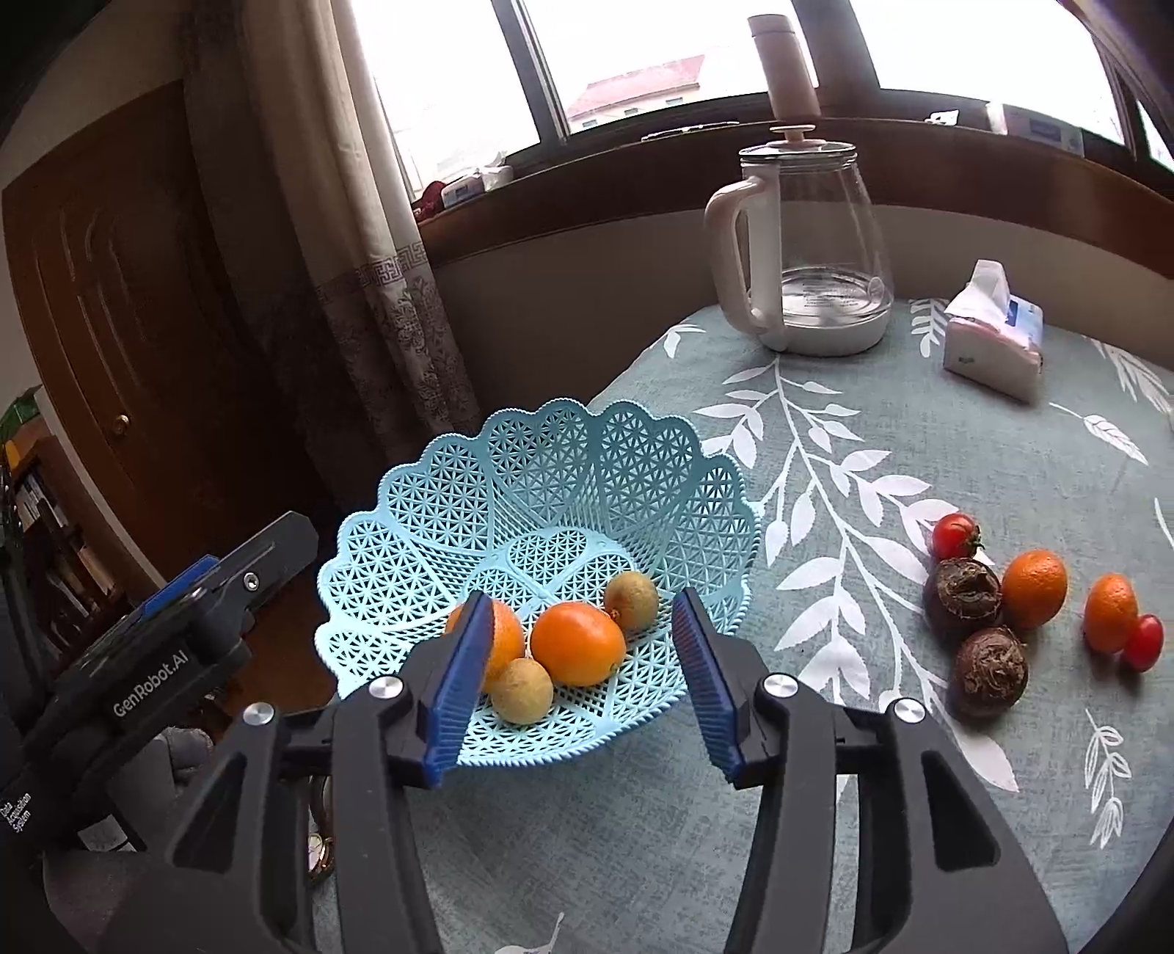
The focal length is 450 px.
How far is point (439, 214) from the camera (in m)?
0.767
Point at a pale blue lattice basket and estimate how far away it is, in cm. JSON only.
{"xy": [532, 511], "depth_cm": 28.4}
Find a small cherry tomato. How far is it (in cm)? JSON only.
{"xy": [955, 534], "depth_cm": 16.5}
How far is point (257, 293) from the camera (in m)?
1.005
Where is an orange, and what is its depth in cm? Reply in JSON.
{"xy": [577, 641], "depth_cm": 17.6}
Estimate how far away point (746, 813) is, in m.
0.130
